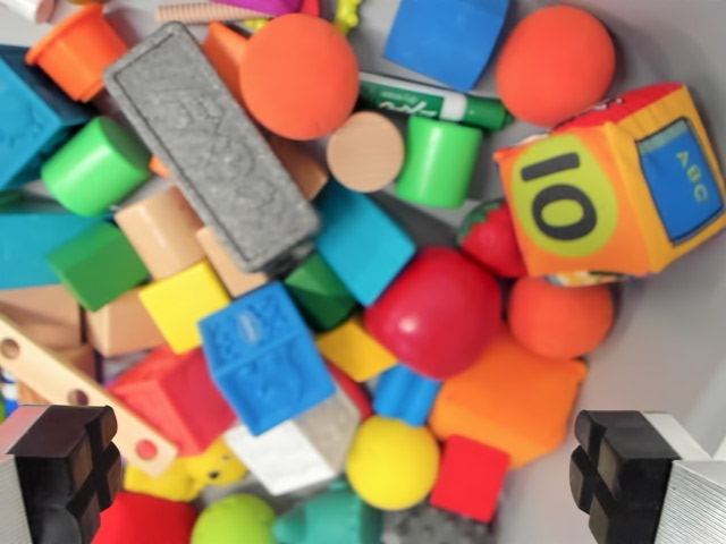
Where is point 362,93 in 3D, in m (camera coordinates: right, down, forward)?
(-0.006, -0.104, 0.332)

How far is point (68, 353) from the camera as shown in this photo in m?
0.377

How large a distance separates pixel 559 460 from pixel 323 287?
18.6 centimetres

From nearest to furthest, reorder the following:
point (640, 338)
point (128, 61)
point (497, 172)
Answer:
point (128, 61) → point (640, 338) → point (497, 172)

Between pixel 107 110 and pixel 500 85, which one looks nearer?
pixel 500 85

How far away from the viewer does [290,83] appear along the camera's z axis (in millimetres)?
278

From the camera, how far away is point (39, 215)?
34.3 cm

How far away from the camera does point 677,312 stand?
0.316 m

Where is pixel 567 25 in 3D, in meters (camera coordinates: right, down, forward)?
(0.098, -0.124, 0.289)

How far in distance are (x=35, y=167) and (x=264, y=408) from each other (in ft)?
0.636

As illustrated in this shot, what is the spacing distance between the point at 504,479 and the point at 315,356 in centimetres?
18.5

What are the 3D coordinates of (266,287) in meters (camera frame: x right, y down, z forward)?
(-0.064, 0.008, 0.346)

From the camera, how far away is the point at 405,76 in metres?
0.340

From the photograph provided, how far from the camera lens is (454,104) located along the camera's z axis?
335mm

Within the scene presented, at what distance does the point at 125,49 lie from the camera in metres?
0.326

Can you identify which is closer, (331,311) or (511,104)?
(511,104)

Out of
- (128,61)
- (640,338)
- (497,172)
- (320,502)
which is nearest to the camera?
(128,61)

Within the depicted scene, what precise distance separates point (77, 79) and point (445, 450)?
1.035 ft

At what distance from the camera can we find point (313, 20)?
281mm

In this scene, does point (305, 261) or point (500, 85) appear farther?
point (305, 261)

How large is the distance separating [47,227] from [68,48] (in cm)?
10.5

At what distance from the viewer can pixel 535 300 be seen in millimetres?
339

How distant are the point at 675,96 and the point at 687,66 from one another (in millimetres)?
34
